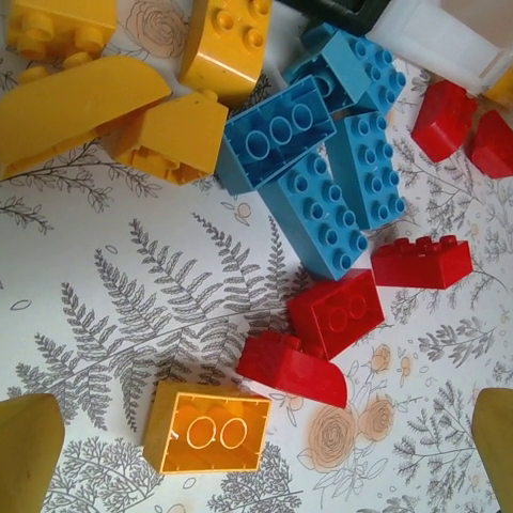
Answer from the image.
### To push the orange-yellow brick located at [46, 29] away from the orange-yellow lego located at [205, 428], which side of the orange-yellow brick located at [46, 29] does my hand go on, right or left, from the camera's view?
Right

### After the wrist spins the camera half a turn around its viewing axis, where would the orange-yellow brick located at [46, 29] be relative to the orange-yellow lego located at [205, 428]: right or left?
Right

